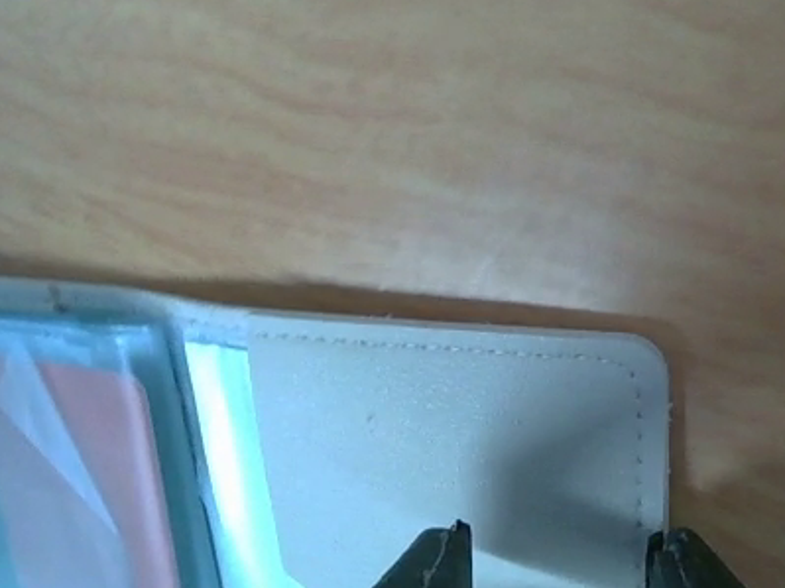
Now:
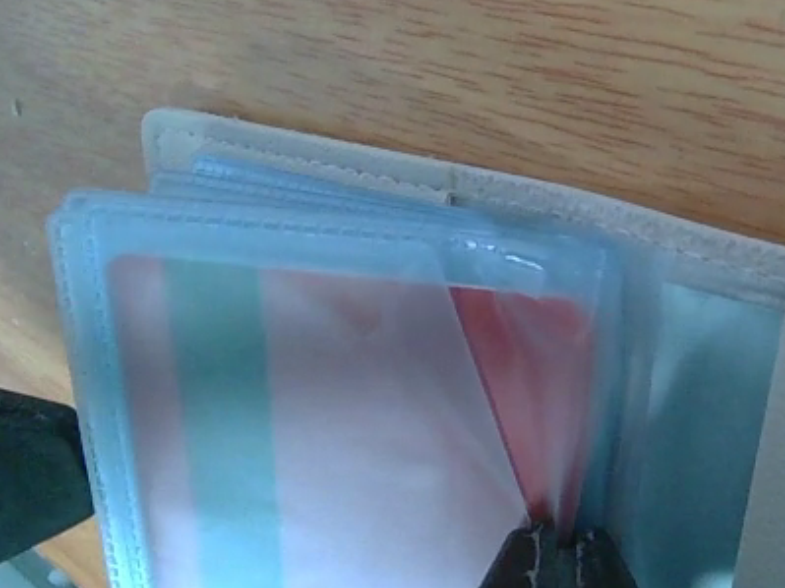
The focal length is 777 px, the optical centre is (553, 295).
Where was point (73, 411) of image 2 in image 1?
out of view
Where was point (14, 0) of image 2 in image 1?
out of view
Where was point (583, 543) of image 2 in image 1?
on the gripper
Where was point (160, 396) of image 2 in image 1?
out of view
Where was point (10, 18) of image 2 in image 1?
out of view
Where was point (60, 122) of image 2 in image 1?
out of view
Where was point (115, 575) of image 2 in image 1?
out of view
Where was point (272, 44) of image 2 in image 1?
out of view
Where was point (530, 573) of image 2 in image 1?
on the gripper
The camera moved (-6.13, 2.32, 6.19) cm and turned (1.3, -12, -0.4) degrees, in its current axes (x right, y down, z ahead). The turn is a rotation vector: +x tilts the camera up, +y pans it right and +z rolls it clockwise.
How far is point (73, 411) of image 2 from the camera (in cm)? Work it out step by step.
Same point in image 1: out of view, so can't triangulate
Depth by eye ≈ 10.4 cm
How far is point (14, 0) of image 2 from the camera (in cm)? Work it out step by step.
Same point in image 1: out of view, so can't triangulate
Depth by eye ≈ 13.7 cm
